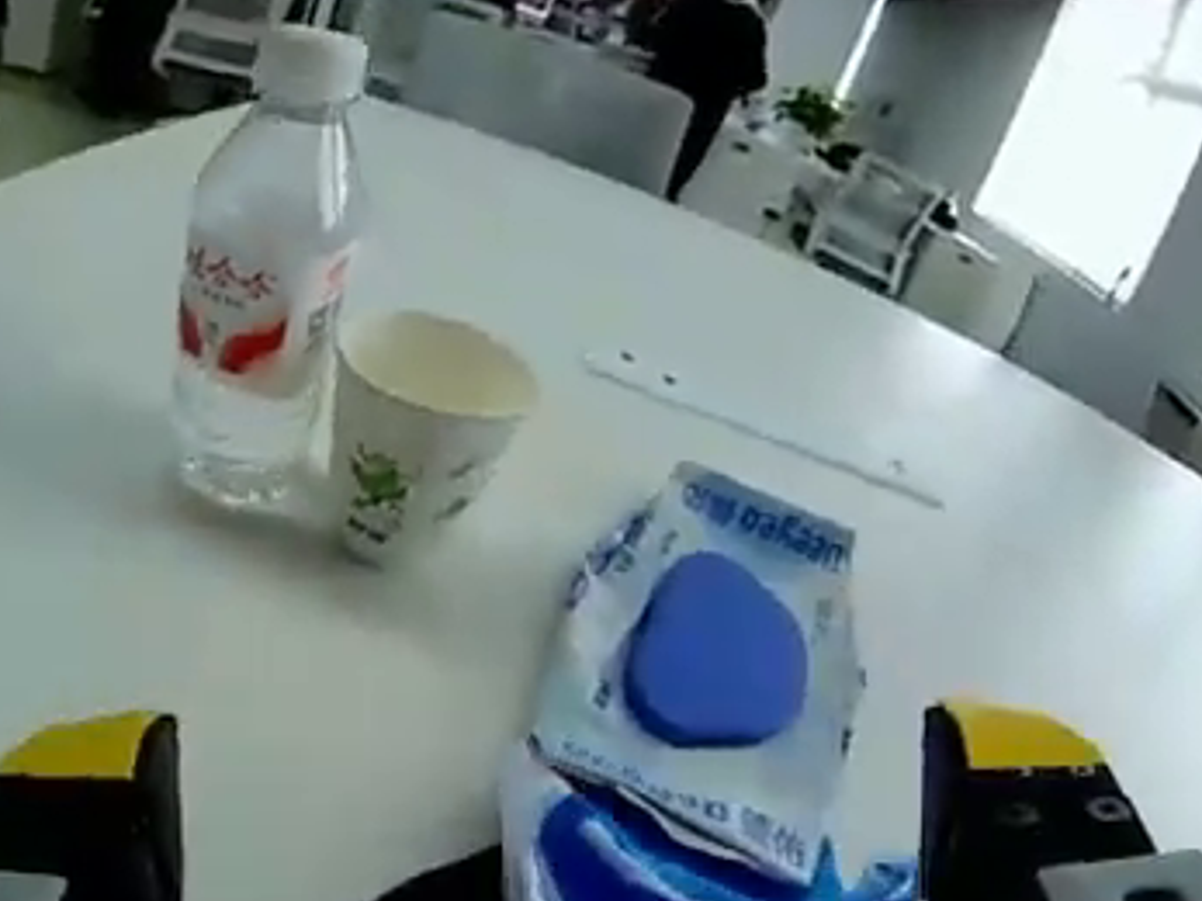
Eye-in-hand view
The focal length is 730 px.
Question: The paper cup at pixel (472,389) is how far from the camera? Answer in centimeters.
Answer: 26.2

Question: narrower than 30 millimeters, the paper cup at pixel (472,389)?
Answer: no

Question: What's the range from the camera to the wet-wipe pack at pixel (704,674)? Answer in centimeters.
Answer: 25.8

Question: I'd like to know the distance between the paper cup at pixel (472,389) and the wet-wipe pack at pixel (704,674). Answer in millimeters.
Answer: 137

